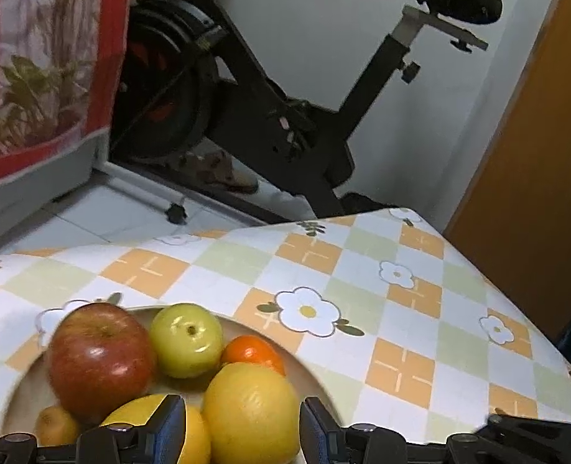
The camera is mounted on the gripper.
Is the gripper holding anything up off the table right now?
No, nothing is lifted
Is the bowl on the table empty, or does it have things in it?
It has fruit in it
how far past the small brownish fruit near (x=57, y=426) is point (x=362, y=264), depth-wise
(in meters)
About 0.250 meters
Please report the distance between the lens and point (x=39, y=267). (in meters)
About 0.337 meters
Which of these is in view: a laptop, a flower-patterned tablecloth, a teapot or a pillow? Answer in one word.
Tablecloth
